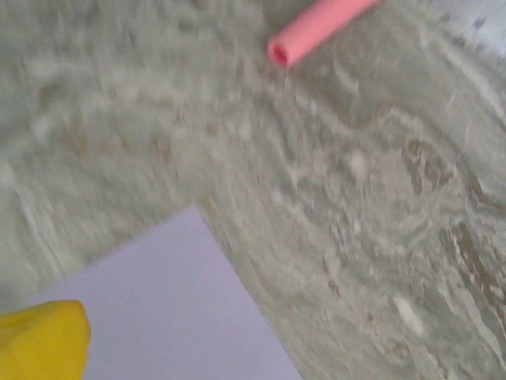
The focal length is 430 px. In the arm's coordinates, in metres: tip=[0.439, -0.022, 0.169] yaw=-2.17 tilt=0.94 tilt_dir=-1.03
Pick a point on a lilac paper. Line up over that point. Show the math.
Lilac paper: at (184, 351)
Spot straight below the gripper: (152, 327)
Offset right in the image ≈ 0.017 m
Offset up in the image ≈ -0.013 m
Image right, in the arm's axes = (cos(yaw), sin(yaw)) = (cos(-2.17), sin(-2.17)) = (-0.564, -0.826)
Image up, in the arm's axes = (-sin(yaw), cos(yaw)) = (0.826, -0.564)
Move = offset right × image right + offset up × image up = 0.017 × (-0.564, -0.826) + (-0.013) × (0.826, -0.564) = (-0.020, -0.007) m
New position = tip + move = (0.439, -0.022) + (-0.020, -0.007) = (0.419, -0.029) m
Distance to move = √((-0.020)² + (-0.007)²) = 0.021 m
Lined up to begin with (within 0.02 m)? 0.021 ≥ 0.02, so no
